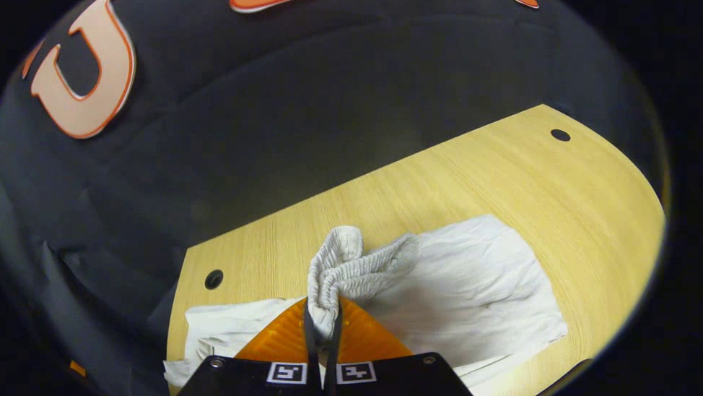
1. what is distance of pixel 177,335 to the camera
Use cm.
25.3 cm.
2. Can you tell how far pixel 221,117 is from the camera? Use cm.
30.5 cm.
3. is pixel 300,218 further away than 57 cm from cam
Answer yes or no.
No.
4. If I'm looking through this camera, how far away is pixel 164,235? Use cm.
42.8 cm.
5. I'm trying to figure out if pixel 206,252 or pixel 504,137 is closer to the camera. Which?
Pixel 504,137.
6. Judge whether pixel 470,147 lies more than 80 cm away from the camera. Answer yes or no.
No.
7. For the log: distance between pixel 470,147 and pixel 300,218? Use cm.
35.8 cm.
